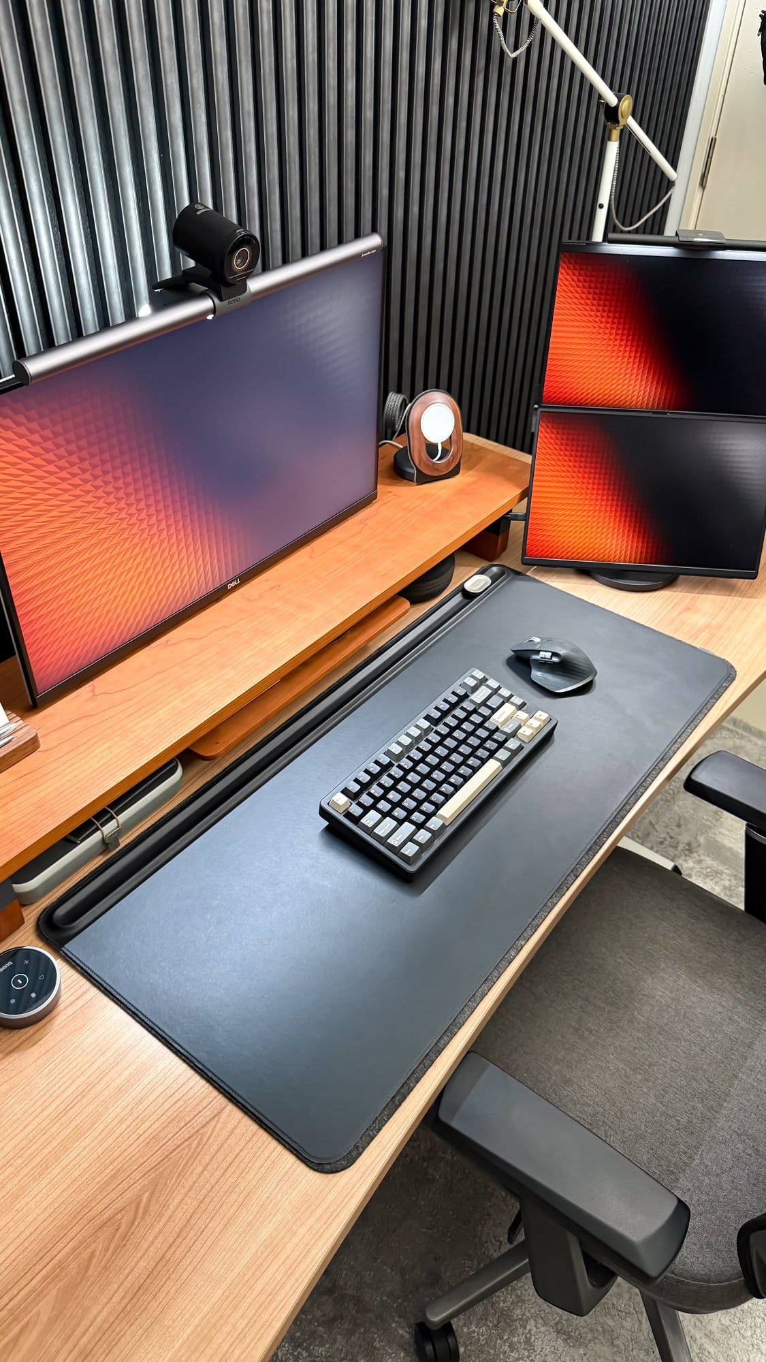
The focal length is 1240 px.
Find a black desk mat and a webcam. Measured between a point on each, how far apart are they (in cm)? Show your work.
Black desk mat: at (346, 926), depth ≈ 134.0 cm
Webcam: at (214, 253), depth ≈ 133.8 cm
Offset across the image ≈ 73.9 cm
Depth offset = 134.0 - 133.8 = 0.2 cm
Distance = √(offset across the image² + depth offset²) = √(73.9² + 0.2²) = 73.9 cm
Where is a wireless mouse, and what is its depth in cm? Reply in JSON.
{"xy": [556, 663], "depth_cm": 165.4}
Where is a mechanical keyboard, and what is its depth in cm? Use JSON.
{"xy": [436, 772], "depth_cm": 147.5}
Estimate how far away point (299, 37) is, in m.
1.633
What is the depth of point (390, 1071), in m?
1.219
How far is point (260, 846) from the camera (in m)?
1.418
